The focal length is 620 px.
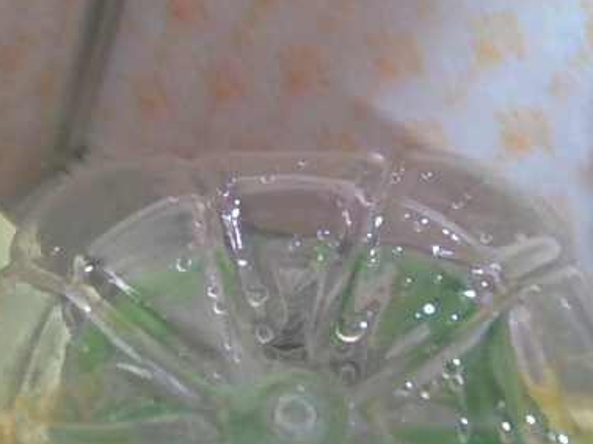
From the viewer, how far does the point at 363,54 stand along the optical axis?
0.591 m

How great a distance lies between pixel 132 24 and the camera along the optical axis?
0.653 m

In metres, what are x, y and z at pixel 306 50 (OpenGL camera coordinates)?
(0.010, 0.171, -0.607)

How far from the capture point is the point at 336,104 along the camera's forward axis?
629 millimetres

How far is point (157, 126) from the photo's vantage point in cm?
71.5

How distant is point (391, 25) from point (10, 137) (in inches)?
16.17

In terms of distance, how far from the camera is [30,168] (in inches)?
28.12

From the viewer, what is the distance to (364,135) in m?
0.638

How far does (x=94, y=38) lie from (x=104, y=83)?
6.9cm

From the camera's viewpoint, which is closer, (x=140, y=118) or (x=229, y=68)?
(x=229, y=68)

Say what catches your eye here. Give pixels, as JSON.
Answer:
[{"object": "clear bottle", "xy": [292, 407]}]

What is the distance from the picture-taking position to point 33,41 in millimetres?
575

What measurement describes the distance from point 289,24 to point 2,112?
0.297 m

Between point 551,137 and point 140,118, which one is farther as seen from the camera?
point 140,118

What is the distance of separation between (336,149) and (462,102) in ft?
0.463

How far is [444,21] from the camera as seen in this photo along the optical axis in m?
0.551

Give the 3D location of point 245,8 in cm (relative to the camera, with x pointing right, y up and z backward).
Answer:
(-5.1, 21.4, -60.3)
